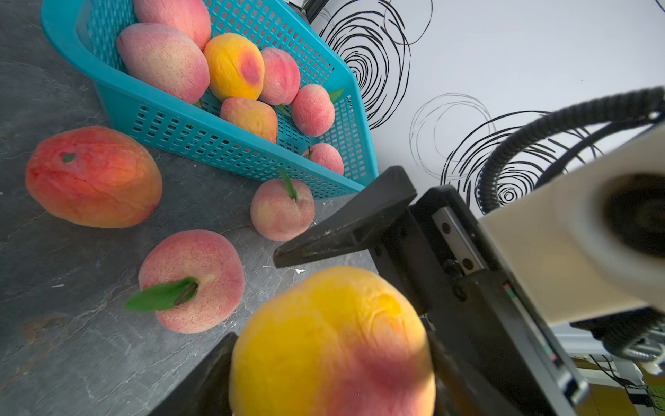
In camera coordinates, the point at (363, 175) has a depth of 38cm.
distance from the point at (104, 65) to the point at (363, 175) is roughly 31cm
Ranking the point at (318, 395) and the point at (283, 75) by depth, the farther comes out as the point at (283, 75).
